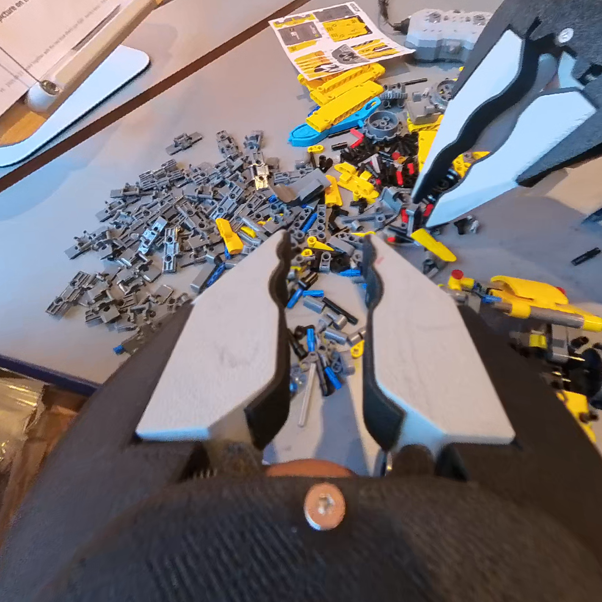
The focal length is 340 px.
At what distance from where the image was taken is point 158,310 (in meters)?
0.27

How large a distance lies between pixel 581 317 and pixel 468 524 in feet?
0.49

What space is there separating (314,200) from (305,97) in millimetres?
159

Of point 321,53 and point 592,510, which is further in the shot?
point 321,53

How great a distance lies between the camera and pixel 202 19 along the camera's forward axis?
1.511 feet

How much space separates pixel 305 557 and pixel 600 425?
0.24m

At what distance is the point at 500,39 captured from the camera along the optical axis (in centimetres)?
15.4

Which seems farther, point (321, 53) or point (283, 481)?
point (321, 53)

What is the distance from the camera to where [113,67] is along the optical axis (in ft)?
1.38

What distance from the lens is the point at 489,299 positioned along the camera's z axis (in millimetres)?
174

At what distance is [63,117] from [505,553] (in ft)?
1.66

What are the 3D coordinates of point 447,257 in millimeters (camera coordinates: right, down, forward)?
(115, -36, 254)

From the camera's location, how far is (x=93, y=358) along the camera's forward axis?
26.5cm

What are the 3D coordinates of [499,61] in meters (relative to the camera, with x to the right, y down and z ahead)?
(0.103, -0.125, 0.156)

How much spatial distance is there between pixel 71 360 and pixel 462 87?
0.32 m

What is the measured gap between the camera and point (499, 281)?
20.4cm

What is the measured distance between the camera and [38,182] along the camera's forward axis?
35.0 centimetres

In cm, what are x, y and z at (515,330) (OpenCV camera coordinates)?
(15.4, 1.9, 23.3)

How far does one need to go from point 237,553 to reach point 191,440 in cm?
2.3

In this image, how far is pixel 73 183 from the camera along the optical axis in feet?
1.13
